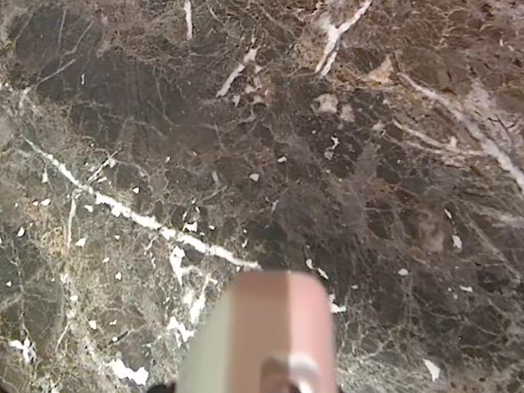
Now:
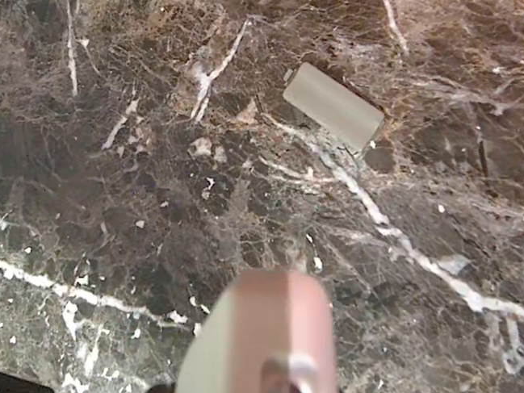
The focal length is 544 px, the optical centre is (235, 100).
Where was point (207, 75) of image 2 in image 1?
[336, 27]
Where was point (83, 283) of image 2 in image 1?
[192, 230]
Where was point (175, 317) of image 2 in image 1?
hidden
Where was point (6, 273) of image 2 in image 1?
[113, 210]
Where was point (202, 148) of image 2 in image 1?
[326, 104]
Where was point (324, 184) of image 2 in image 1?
[470, 157]
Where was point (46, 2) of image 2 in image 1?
out of view
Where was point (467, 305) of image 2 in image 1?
out of view
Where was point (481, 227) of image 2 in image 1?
out of view
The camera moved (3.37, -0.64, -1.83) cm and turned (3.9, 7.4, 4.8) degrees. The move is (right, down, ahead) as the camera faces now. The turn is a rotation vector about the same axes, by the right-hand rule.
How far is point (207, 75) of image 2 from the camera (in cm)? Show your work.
In image 1: (336, 27)
Lens distortion: small
Without the rotation = (336, 27) rotated by (-3.9, -7.4, -4.8) degrees = (259, 60)
Shift in x = 259 - 207 = 52 px
Pixels from centre = 259 - 235 = 24 px
Depth = (focal length · move right - pixels from centre · move ahead) / shift = (544 · 3.37 - 24 · (-1.83)) / 52 = (1833.28 - (-43.92)) / 52 = 1877.2 / 52 = 36.1 cm
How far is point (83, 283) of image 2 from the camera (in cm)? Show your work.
In image 1: (192, 230)
Lens distortion: small, but non-square pixels can throw off triangulation
Depth ≈ 34.6 cm
